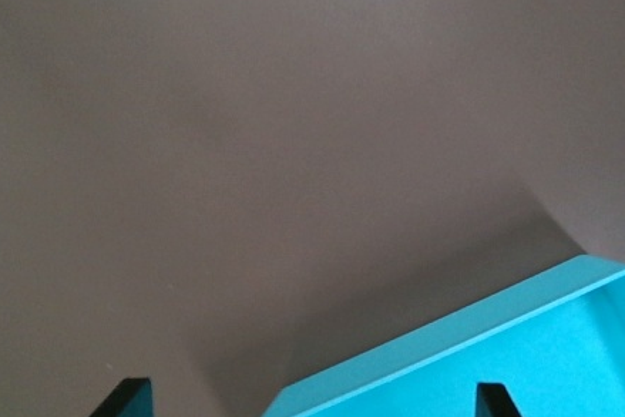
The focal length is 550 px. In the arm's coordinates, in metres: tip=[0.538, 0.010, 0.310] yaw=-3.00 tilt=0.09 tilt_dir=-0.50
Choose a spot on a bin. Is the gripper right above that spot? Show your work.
Bin: at (493, 323)
Spot straight below the gripper: (364, 240)
Error right in the picture ≈ 0.093 m
Error up in the picture ≈ -0.046 m
Picture right, in the arm's axes = (cos(yaw), sin(yaw)) = (cos(-3.00), sin(-3.00)) = (-0.990, -0.141)
Picture up, in the arm's axes = (-sin(yaw), cos(yaw)) = (0.141, -0.990)
Move = error right · picture right + error up · picture up = 0.093 · (-0.990, -0.141) + (-0.046) · (0.141, -0.990) = (-0.099, 0.032) m
Goal = tip + move = (0.538, 0.010) + (-0.099, 0.032) = (0.439, 0.042) m
Distance to move = √((-0.099)² + 0.032²) = 0.104 m
Lined up (within 0.02 m)? 0.104 ≥ 0.02, so no
